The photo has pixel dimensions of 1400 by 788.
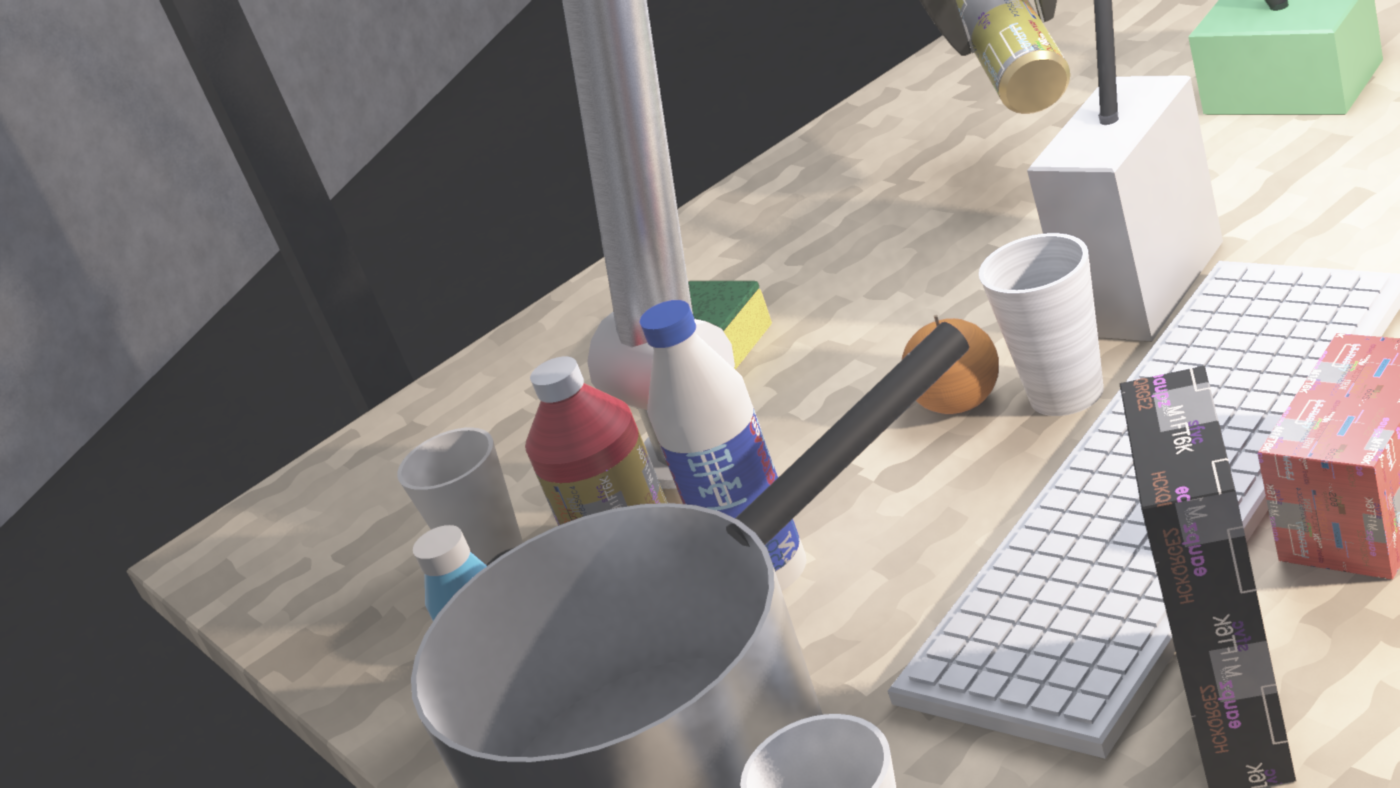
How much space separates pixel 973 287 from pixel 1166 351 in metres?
0.205

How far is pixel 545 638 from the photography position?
1129 mm

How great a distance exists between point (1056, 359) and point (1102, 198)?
0.108 m

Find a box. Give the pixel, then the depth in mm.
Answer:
(1339, 462), 1007 mm

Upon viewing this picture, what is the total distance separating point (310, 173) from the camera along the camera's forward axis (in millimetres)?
2672

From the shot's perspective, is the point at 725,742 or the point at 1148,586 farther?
the point at 1148,586

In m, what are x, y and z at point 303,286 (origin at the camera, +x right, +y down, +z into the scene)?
(-0.554, -0.150, 2.739)

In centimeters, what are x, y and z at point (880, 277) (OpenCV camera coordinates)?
(13.5, -8.7, 146.9)

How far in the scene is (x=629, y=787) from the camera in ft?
3.123

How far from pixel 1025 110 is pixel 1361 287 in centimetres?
28.7

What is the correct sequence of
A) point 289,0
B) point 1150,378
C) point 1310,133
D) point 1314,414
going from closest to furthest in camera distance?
point 1150,378
point 1314,414
point 1310,133
point 289,0

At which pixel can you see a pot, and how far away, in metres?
(641, 632), 1.146 metres

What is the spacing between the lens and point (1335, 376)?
1.067 meters

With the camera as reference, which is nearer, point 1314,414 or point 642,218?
point 1314,414

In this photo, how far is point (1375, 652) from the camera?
99.4 cm

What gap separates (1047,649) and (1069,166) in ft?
1.128

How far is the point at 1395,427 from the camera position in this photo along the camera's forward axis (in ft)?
3.332

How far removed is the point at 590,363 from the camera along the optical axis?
4.127ft

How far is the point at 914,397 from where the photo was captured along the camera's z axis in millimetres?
1089
